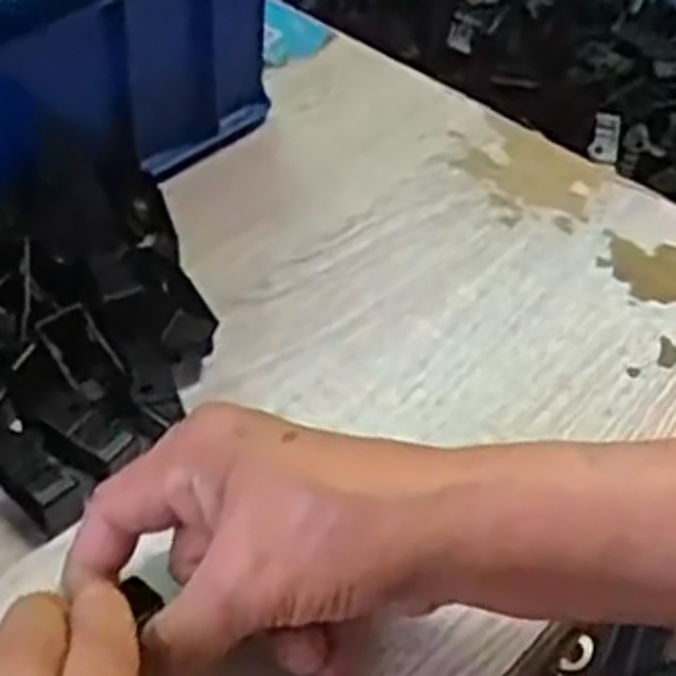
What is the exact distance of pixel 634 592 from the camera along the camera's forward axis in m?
0.340

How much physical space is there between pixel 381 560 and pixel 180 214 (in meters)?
0.239

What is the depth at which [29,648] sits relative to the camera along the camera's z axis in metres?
0.339

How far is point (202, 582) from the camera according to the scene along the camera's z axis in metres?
0.348

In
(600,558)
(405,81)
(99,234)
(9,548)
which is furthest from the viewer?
(405,81)

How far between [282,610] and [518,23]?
2.083ft

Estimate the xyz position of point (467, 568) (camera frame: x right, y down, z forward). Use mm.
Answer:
(39, 68, 339)

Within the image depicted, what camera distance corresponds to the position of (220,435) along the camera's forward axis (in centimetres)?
36.1

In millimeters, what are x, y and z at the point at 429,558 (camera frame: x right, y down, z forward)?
(27, 64, 333)

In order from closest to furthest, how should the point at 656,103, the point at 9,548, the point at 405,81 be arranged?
the point at 9,548
the point at 405,81
the point at 656,103

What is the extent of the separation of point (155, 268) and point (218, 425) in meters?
0.137

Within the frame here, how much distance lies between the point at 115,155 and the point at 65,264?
0.071m

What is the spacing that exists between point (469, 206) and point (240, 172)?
0.366 ft

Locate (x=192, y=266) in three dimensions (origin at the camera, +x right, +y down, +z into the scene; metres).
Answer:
(-0.063, -0.031, 0.504)

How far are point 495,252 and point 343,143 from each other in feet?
0.338

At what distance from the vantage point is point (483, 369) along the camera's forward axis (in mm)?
493

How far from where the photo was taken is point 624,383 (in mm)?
487

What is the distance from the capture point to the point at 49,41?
0.486 m

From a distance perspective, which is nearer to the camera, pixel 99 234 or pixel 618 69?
pixel 99 234

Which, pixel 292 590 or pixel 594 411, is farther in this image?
pixel 594 411

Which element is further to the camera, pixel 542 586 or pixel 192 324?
pixel 192 324

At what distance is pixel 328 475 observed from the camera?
0.347m

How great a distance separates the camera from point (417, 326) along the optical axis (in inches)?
19.92
